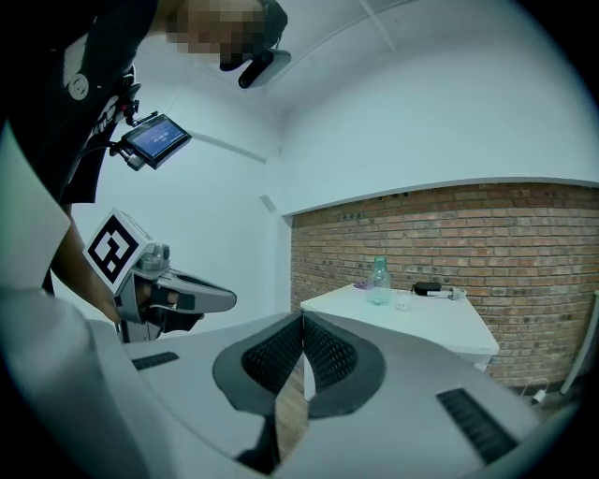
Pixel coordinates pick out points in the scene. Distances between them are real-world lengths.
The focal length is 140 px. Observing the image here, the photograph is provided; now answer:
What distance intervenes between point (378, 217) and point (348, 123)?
89.9 centimetres

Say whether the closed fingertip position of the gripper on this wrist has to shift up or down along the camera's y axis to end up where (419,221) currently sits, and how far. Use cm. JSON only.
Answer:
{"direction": "up", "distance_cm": 19.1}

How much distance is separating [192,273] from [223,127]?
158.6 centimetres

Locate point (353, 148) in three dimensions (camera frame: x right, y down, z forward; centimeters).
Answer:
(41.4, -76.7, 99.0)

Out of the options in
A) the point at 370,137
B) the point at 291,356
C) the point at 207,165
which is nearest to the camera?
the point at 291,356

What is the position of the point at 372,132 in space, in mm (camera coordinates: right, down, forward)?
(546, -852, 862)

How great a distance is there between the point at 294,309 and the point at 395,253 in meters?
1.289

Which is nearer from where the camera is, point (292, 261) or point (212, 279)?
point (212, 279)

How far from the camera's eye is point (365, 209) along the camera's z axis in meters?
1.062

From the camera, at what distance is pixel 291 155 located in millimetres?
1563

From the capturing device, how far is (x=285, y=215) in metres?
1.628

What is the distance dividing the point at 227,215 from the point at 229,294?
137.8 centimetres

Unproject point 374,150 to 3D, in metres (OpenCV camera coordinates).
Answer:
(0.533, -0.679, 0.865)

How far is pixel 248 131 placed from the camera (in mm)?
1403

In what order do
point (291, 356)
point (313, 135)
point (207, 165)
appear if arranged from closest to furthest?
point (291, 356)
point (207, 165)
point (313, 135)

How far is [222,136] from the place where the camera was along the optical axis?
1.207m

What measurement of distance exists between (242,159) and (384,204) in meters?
1.522

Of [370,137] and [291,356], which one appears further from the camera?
[370,137]

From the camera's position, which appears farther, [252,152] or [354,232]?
[252,152]

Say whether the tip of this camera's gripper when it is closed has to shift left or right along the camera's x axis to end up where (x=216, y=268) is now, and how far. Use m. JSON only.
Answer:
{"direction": "left", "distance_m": 0.840}

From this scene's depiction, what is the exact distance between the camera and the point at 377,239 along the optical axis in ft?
3.222

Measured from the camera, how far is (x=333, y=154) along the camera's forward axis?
1.132 meters

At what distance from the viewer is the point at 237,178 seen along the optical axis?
137.9 cm

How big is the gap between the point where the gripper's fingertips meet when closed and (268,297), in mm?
1690

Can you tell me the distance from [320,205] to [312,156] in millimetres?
559

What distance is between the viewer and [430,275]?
0.703 metres

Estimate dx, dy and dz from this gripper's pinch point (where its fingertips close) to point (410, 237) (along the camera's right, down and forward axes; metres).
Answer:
(0.733, -0.086, 0.707)
